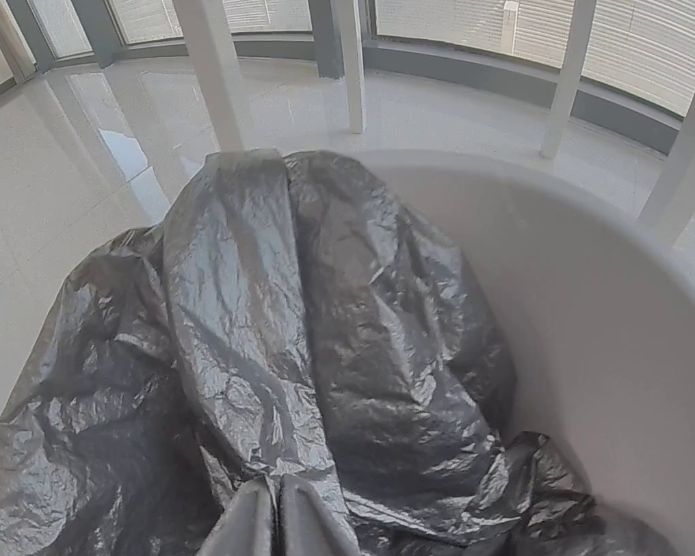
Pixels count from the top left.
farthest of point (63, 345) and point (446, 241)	point (446, 241)
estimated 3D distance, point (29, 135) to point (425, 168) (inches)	60.4
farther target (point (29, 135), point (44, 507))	point (29, 135)
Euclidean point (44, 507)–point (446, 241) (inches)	6.2
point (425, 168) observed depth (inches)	5.2
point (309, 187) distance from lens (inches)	4.5
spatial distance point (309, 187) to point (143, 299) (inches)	2.7
